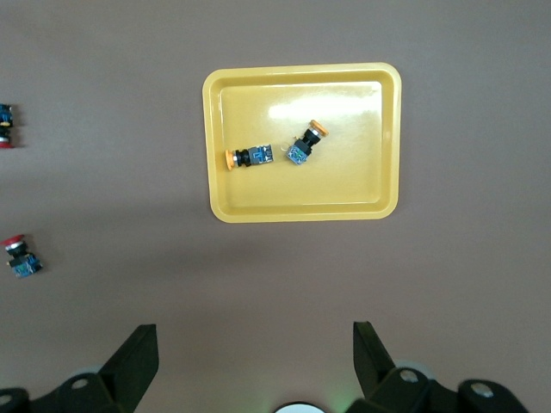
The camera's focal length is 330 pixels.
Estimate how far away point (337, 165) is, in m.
0.60
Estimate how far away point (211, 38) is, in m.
0.57
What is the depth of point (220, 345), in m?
0.68
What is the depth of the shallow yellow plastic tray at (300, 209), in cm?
56.7
